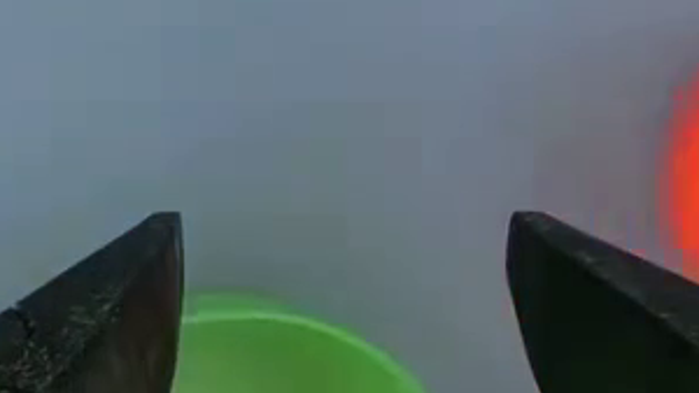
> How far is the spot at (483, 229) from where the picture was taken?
0.246 metres
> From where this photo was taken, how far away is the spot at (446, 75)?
0.229 metres
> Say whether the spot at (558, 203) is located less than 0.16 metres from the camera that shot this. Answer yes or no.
no
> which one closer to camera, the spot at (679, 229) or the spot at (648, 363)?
the spot at (648, 363)
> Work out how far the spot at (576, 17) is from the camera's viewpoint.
0.239 metres
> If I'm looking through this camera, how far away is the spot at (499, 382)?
0.261 metres
